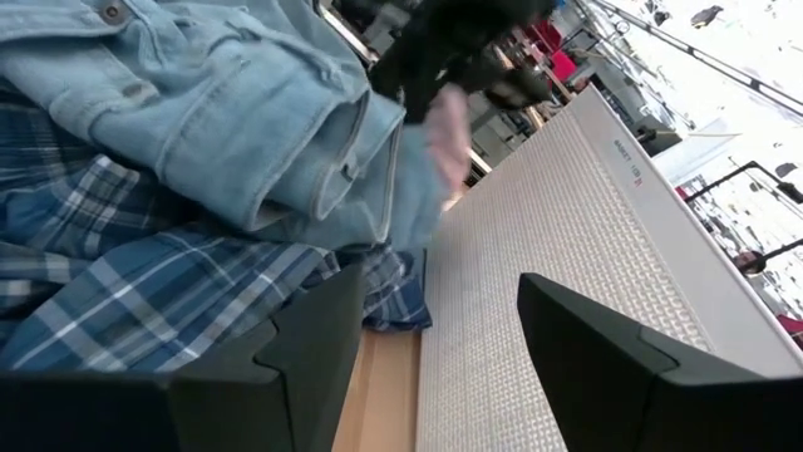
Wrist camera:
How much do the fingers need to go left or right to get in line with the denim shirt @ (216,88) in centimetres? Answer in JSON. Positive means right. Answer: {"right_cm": -8.0}
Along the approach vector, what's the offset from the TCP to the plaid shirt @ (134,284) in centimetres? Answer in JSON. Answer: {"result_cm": 2.4}
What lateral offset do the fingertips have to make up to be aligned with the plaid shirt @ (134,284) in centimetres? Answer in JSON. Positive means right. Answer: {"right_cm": -10.0}
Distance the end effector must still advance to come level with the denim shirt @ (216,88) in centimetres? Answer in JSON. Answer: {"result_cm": 6.4}
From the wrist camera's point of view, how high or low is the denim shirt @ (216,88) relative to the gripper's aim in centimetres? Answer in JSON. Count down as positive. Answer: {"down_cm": -5.0}
